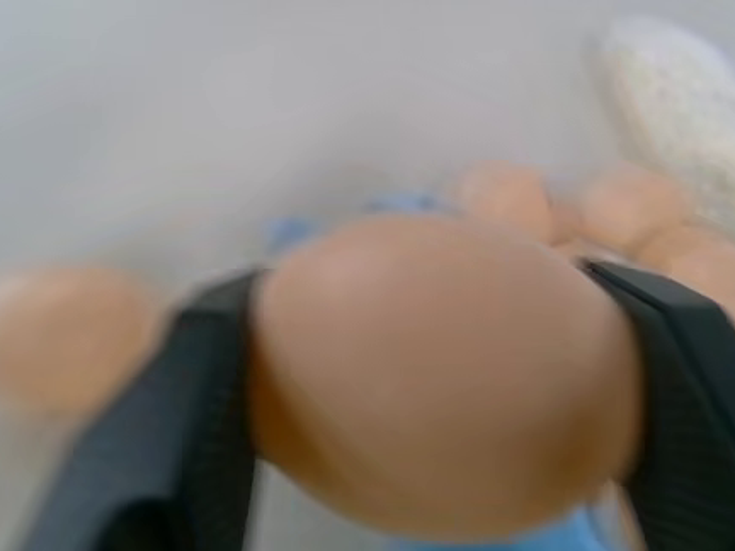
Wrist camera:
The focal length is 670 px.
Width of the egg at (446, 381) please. 45 mm
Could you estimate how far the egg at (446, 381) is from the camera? 72 mm
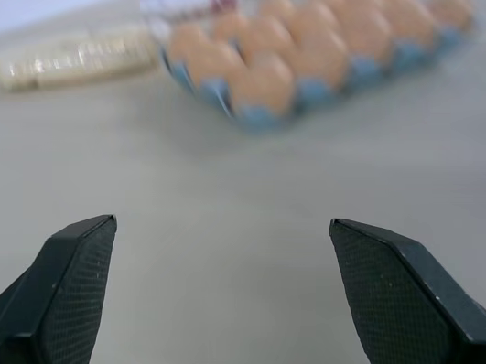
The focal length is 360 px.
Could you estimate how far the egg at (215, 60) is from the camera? 246 mm
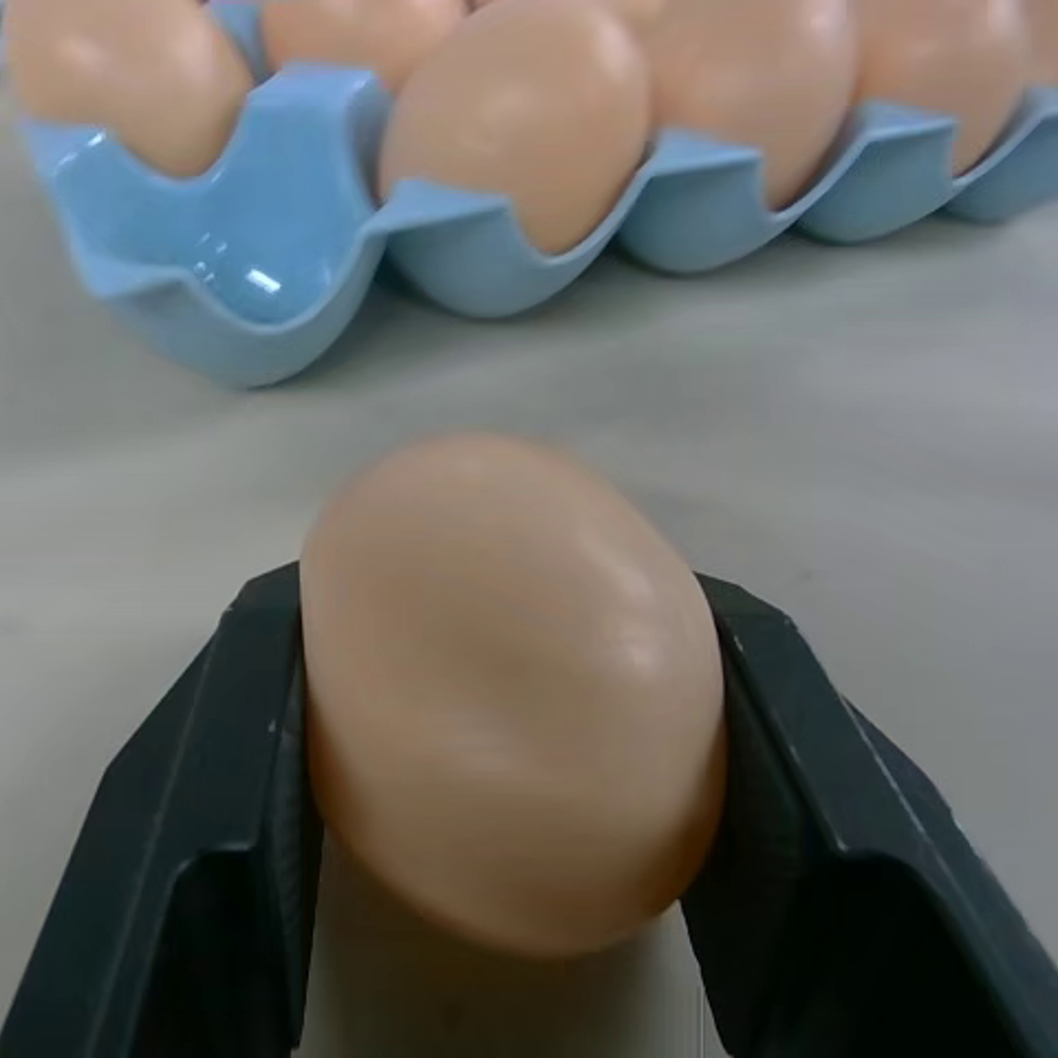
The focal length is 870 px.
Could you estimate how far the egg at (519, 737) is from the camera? 66 mm
